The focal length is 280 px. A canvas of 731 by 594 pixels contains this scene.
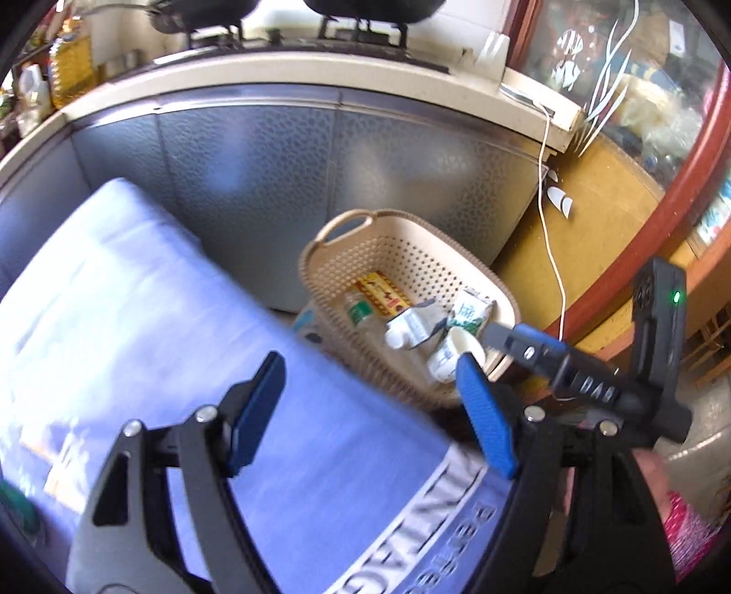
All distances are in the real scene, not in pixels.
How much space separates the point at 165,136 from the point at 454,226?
61.3 cm

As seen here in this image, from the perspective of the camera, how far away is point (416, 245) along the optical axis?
460mm

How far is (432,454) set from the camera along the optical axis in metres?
0.150

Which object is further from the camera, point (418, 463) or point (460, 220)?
point (460, 220)

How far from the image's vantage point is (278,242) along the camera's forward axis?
0.606 meters

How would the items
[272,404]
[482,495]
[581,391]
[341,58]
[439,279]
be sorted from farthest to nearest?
[439,279] → [341,58] → [482,495] → [581,391] → [272,404]

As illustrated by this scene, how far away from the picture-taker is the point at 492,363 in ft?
1.053

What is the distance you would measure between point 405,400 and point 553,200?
41.5cm

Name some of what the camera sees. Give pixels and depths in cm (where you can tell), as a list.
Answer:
- clear bottle [361, 315]
- blue-covered tabletop [137, 320]: 15.0 cm

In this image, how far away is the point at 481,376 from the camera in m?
0.095

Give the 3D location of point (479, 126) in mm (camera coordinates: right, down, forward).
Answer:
(167, -249, 355)

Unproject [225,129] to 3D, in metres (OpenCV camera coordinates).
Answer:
(-0.253, -0.281, 0.390)

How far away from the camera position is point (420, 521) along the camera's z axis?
12.9cm

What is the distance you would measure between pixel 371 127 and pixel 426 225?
0.178 m

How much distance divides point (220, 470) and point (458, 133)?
0.463 metres

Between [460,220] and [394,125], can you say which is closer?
[394,125]

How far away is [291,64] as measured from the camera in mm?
292

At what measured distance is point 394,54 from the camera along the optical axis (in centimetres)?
34.0
